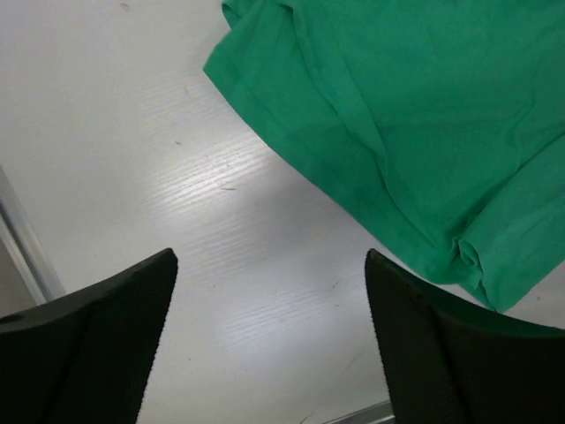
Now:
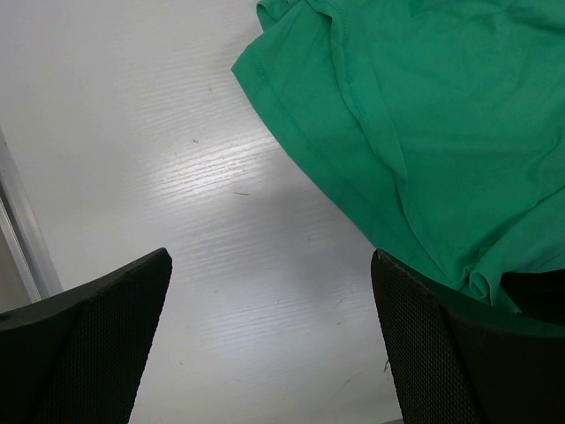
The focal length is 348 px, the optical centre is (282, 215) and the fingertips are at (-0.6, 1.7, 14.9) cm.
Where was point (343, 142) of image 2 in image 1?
[320, 128]
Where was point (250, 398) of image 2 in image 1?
[259, 387]
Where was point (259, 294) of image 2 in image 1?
[257, 285]
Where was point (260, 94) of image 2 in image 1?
[235, 90]
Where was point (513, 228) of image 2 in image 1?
[498, 194]
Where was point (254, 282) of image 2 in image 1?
[250, 273]
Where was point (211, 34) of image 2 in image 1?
[181, 37]
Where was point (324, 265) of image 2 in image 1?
[317, 250]
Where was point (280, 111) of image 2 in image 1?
[256, 105]
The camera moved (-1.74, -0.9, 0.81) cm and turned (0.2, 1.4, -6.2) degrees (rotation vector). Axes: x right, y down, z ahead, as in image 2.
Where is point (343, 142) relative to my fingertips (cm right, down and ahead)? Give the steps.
Same point in image 1: (320, 128)
Lens distortion: small
Without the rotation = (320, 128) rotated by (-0.2, -1.4, 6.2) degrees = (320, 134)
Shift in x = 320 - 343 = -23 px
Pixels from centre = 320 - 282 = 38 px
Depth = (focal length × move right - pixels from centre × move ahead) / shift = (348 × (-1.74) - 38 × 0.81) / (-23) = (-605.52 - 30.78) / (-23) = -636.3 / (-23) = 27.7 cm
Right of the camera = (x - centre x) × depth / focal length = (343 - 282) × 27.7 / 348 = 4.9 cm
Down from the camera = (y - centre y) × depth / focal length = (142 - 215) × 27.7 / 348 = -5.8 cm
Offset = (right, down, depth) - fingertips = (4.9, -5.8, 27.7) - (-0.6, 1.7, 14.9) = (5.5, -7.5, 12.8) cm
Between the fingers? no
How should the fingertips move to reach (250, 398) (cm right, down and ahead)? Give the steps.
Same point in image 1: (259, 387)
Lens distortion: small
Without the rotation = (259, 387) rotated by (-0.2, -1.4, 6.2) degrees = (232, 385)
Shift in x = 232 - 250 = -18 px
Pixels from centre = 232 - 282 = -50 px
Depth = (focal length × move right - pixels from centre × move ahead) / shift = (348 × (-1.74) - (-50) × 0.81) / (-18) = (-605.52 - (-40.5)) / (-18) = -565.02 / (-18) = 31.4 cm
Right of the camera ≈ -2.9 cm
Down from the camera ≈ 16.7 cm
Offset = (right, down, depth) - fingertips = (-2.9, 16.7, 31.4) - (-0.6, 1.7, 14.9) = (-2.3, 15.0, 16.5) cm
Between the fingers? no
